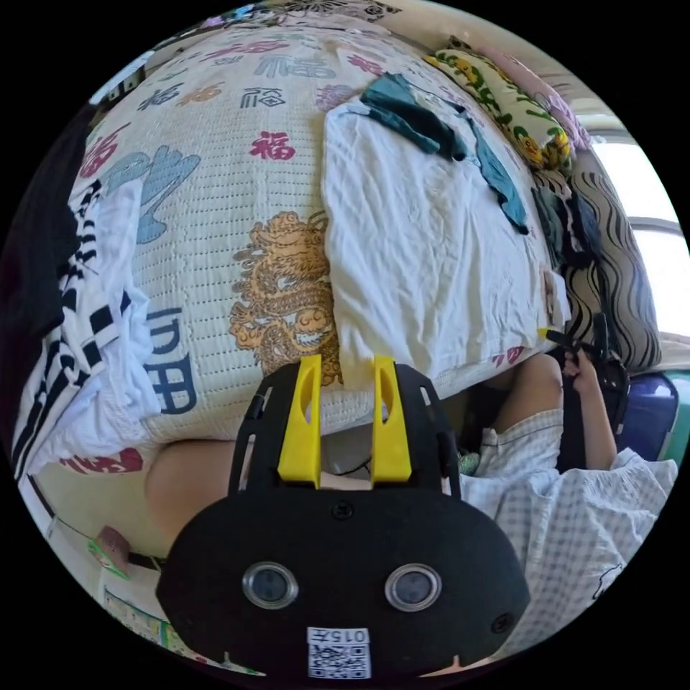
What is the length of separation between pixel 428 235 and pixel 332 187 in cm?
15.6

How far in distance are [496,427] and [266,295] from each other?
0.684 metres

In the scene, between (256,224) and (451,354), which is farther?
(451,354)

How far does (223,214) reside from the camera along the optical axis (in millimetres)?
159

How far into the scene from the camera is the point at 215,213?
155mm

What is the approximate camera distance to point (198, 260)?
155mm

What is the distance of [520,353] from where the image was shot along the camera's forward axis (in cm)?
45.4

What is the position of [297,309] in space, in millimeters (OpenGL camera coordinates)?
(-53, 44, -203)

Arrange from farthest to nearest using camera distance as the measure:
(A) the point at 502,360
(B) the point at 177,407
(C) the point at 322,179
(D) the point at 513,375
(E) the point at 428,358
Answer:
(D) the point at 513,375, (A) the point at 502,360, (E) the point at 428,358, (C) the point at 322,179, (B) the point at 177,407

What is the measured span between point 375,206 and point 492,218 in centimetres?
34.4

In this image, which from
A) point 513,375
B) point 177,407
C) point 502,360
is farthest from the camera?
point 513,375

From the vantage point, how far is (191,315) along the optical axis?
0.157 m

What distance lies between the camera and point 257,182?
16.7 centimetres

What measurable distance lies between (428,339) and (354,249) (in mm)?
157

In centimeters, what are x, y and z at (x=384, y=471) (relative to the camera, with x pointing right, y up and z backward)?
(1.2, -4.1, -6.2)

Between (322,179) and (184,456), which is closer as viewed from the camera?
(184,456)

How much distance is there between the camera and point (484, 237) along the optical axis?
0.321m

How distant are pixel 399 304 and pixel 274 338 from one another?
0.516ft

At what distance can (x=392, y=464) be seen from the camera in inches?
2.49

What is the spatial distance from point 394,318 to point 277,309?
0.141 metres

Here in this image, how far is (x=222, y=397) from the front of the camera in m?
0.174

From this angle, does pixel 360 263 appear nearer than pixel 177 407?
No

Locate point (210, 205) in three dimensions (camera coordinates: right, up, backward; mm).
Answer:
(-148, 156, -151)
